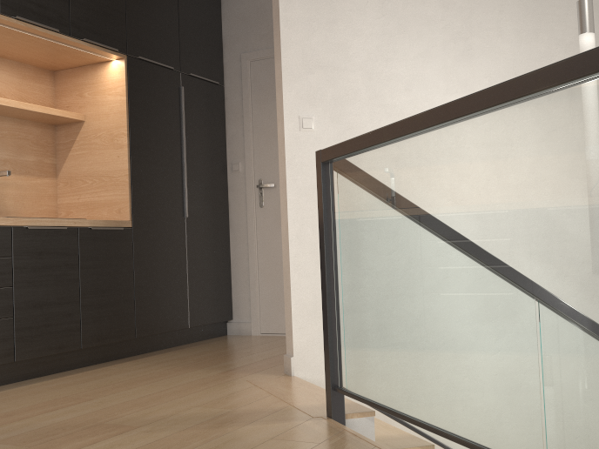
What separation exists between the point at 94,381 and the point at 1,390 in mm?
449

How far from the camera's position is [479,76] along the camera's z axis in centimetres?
429

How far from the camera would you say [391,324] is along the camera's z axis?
2443 mm

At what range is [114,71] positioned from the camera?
4.83 m

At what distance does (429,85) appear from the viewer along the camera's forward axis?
4.19 m

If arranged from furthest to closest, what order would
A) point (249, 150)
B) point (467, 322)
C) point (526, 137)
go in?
point (249, 150) → point (467, 322) → point (526, 137)

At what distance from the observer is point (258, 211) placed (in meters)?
5.76

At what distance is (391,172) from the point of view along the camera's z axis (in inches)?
94.9

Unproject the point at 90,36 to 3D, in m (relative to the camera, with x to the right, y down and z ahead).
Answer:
(-1.24, -1.12, 4.51)

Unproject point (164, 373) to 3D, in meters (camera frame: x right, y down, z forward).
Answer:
(-0.72, 0.79, 4.07)

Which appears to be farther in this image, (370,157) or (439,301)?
(370,157)

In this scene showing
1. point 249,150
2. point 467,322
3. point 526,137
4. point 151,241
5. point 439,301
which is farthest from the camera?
point 249,150

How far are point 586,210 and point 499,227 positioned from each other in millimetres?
304

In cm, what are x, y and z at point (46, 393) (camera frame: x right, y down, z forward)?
(-118, 79, 357)

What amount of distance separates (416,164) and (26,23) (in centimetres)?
269

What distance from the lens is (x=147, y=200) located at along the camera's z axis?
4.94 m

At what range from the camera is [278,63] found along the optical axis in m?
3.96

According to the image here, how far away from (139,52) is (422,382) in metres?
3.40

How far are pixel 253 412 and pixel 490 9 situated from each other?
265cm

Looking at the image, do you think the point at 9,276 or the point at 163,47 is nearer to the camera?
the point at 9,276

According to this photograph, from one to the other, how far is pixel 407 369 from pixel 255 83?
3805 millimetres

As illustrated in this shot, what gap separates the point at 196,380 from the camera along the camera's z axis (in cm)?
381

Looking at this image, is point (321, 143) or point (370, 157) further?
point (321, 143)
